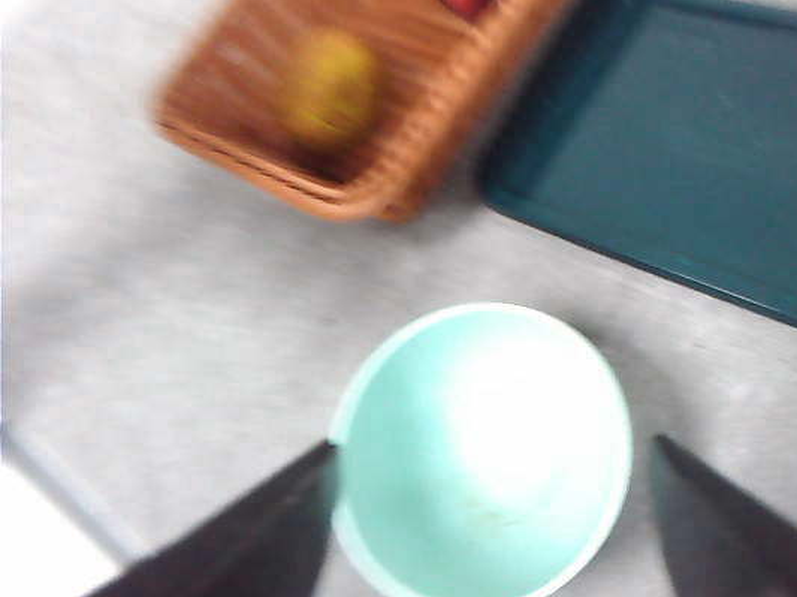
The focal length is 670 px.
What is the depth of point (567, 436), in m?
0.301
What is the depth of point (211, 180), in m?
0.446
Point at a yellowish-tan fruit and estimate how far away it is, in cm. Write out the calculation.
Location: (332, 86)
Opposite edges: (308, 146), (357, 37)
Size in pixels = √((357 - 308)² + (146 - 37)²) = 120 px
Real size ≈ 6.7 cm
Distance = focal length · real size / size in pixels = 670 · 6.7 / 120 = 37.4 cm
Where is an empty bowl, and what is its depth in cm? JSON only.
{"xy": [479, 457], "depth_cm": 31.3}
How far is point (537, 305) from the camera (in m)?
0.335
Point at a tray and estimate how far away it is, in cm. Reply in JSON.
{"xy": [748, 165], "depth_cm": 32.7}
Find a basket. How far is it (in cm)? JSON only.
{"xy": [374, 75], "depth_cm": 38.1}
